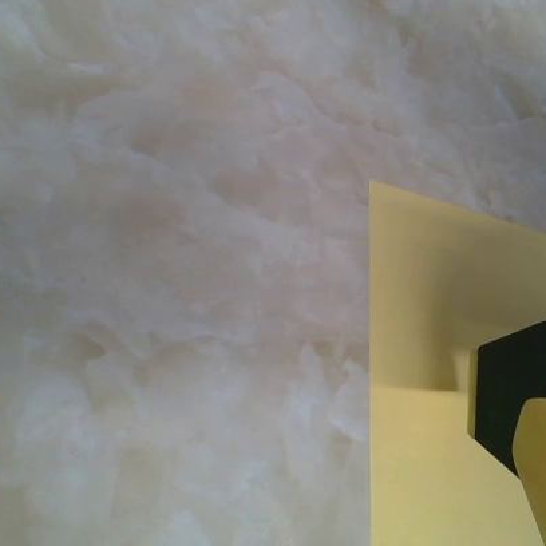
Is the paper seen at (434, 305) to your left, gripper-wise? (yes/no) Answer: No
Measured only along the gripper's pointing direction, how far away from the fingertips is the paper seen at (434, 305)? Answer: About 5.7 in
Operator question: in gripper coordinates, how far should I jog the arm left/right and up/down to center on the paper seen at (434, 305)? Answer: Right by 3.4 in and down by 2.9 in
